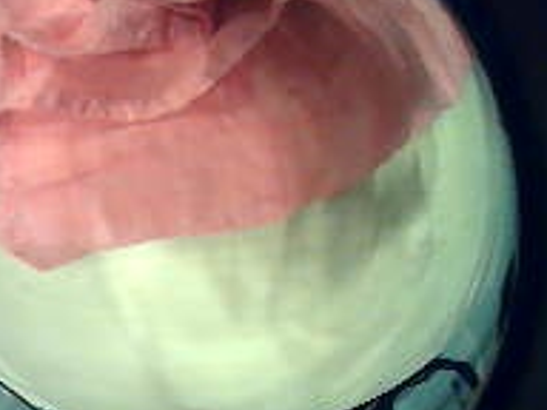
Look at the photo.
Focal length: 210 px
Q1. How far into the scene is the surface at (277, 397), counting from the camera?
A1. 15.4 centimetres

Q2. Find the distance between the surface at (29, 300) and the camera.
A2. 5.9 centimetres

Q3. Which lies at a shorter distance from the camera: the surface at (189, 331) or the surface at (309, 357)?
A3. the surface at (189, 331)

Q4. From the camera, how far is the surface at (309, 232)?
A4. 10.5 centimetres

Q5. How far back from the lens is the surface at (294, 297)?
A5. 11.5 centimetres

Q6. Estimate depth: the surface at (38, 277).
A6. 5.9 centimetres

